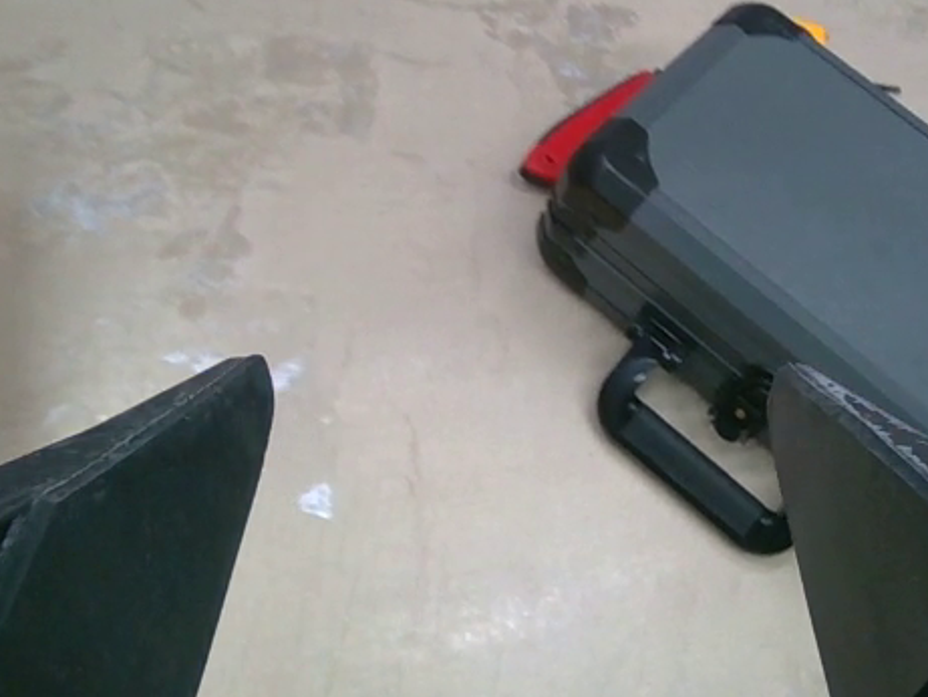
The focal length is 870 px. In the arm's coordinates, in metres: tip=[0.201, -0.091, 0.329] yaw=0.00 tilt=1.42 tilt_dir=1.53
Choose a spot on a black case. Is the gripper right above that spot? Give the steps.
Black case: pixel (774, 224)
Going straight down, the gripper lands at: (383, 642)
Error right in the image: about 0.179 m
Error up in the image: about 0.201 m
Image right, in the arm's axes = (cos(yaw), sin(yaw)) = (cos(0.00), sin(0.00)) = (1.000, 0.000)
Image up, in the arm's axes = (-sin(yaw), cos(yaw)) = (0.000, 1.000)
Move = error right * image right + error up * image up = 0.179 * (1.000, 0.000) + 0.201 * (0.000, 1.000) = (0.179, 0.201) m
Target = tip + move = (0.201, -0.091) + (0.179, 0.201) = (0.380, 0.110) m
Distance to move = sqrt(0.179^2 + 0.201^2) = 0.269 m
Lined up (within 0.02 m)? 0.269 >= 0.02, so no
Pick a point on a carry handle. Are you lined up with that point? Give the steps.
Carry handle: pixel (755, 526)
Going straight down, the gripper lands at: (383, 642)
Error right in the image: about 0.192 m
Error up in the image: about 0.063 m
Image right, in the arm's axes = (cos(yaw), sin(yaw)) = (cos(0.00), sin(0.00)) = (1.000, 0.000)
Image up, in the arm's axes = (-sin(yaw), cos(yaw)) = (0.000, 1.000)
Move = error right * image right + error up * image up = 0.192 * (1.000, 0.000) + 0.063 * (0.000, 1.000) = (0.192, 0.063) m
Target = tip + move = (0.201, -0.091) + (0.192, 0.063) = (0.393, -0.028) m
Distance to move = sqrt(0.192^2 + 0.063^2) = 0.202 m
Lined up (within 0.02 m)? 0.202 >= 0.02, so no
